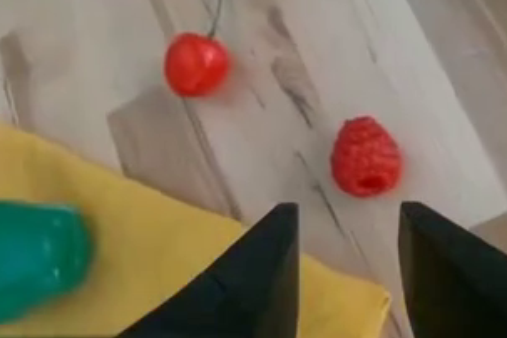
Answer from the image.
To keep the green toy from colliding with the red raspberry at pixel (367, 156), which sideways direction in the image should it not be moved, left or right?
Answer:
right
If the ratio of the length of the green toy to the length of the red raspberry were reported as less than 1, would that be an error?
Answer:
yes
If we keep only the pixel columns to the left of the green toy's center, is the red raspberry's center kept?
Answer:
no
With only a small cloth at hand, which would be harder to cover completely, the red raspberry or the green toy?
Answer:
the green toy
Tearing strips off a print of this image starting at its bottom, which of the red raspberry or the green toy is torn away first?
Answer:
the green toy
